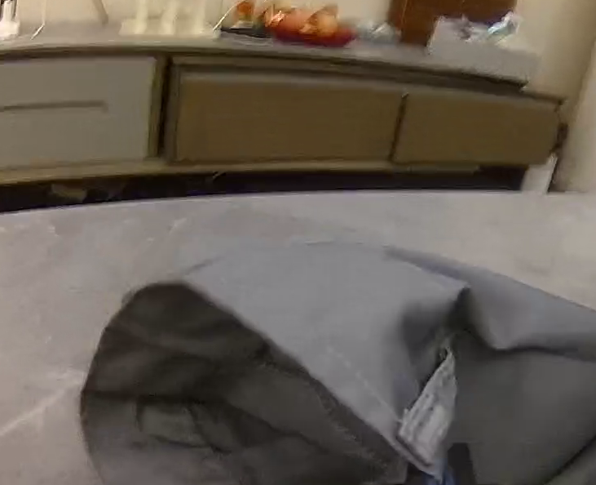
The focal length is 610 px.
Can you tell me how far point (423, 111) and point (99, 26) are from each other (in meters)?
0.840

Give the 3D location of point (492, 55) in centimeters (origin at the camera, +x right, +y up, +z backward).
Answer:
(49.7, 51.2, -151.8)

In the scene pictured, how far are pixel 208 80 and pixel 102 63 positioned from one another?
0.778ft

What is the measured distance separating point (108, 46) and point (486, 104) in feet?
3.206

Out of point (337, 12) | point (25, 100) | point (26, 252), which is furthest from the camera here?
point (337, 12)

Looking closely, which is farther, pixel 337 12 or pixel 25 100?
pixel 337 12

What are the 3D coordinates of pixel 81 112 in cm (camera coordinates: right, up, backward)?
(-47.6, 28.1, -122.5)

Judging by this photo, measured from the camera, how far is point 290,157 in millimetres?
1430

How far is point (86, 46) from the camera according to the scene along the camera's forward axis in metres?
1.172

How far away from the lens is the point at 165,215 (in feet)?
1.444

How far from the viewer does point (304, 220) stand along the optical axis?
1.479ft

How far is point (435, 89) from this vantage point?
1481mm

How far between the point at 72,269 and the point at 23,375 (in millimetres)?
101

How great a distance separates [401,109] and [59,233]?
3.913ft

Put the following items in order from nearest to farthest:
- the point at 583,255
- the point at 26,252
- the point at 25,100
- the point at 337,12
the point at 26,252, the point at 583,255, the point at 25,100, the point at 337,12

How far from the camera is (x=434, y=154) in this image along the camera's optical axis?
1567 mm

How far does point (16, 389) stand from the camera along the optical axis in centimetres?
26.7

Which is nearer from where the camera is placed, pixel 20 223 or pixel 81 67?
pixel 20 223

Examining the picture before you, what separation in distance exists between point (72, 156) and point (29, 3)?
1.577 feet

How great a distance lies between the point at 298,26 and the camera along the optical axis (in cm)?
140.7

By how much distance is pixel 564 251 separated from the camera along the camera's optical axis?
454 mm

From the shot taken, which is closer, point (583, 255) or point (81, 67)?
point (583, 255)

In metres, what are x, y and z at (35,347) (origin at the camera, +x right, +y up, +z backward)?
(-0.142, -0.050, -0.297)
